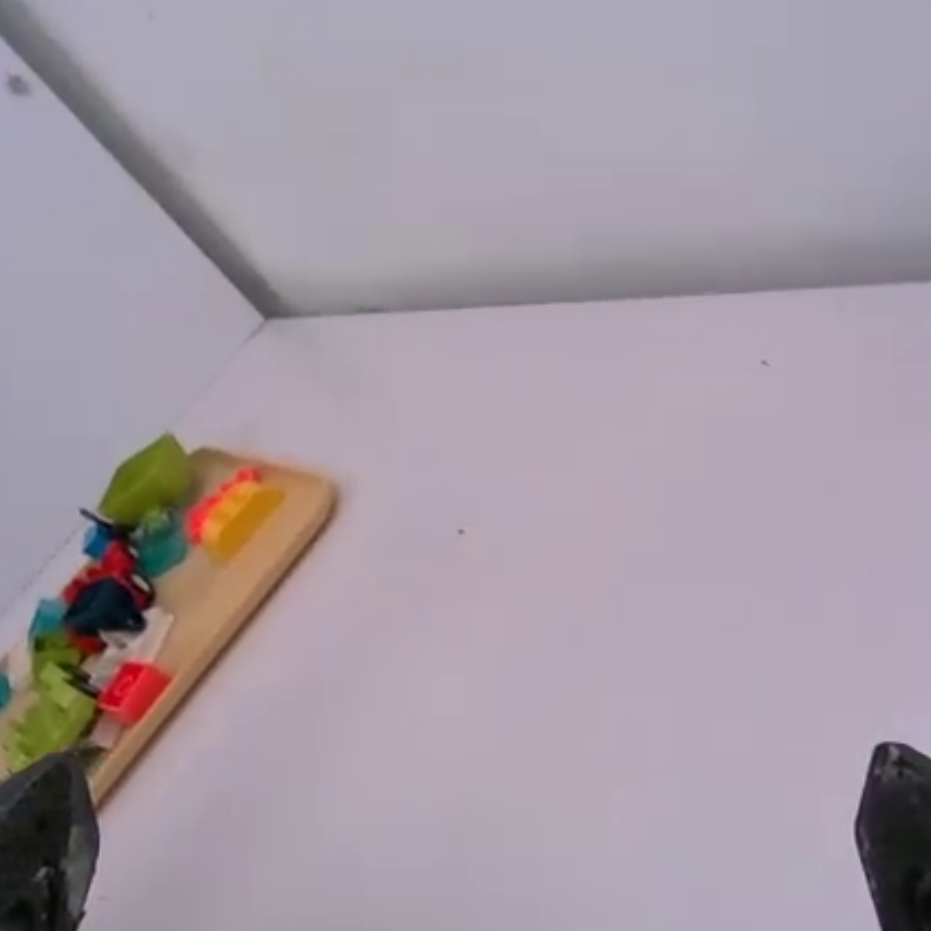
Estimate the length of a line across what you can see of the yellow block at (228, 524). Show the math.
Physical size ~ 5.9 cm
Opposite edges: (206, 547), (269, 485)
Apparent size = sqrt((269 - 206)**2 + (547 - 485)**2) = 88 px
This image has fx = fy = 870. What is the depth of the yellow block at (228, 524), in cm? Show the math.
Depth = focal length * physical size / apparent size = 870 * 5.9 / 88 = 58.3 cm
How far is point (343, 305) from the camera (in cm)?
82.5
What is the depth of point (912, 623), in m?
0.279
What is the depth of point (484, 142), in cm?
52.6
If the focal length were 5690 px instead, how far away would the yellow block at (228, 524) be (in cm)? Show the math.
Depth = focal length * physical size / apparent size = 5690 * 5.9 / 88 = 381.5 cm
